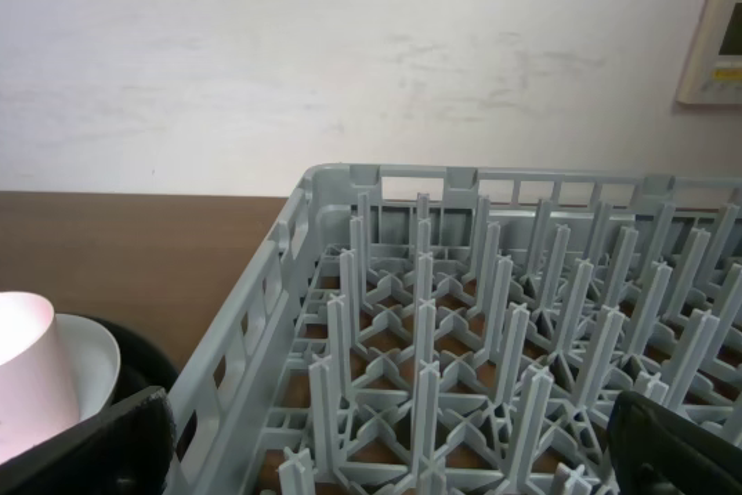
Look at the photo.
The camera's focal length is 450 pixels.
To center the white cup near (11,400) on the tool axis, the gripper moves 20.6 cm to the left and 10.7 cm down.
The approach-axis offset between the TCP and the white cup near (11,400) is 11.5 cm.
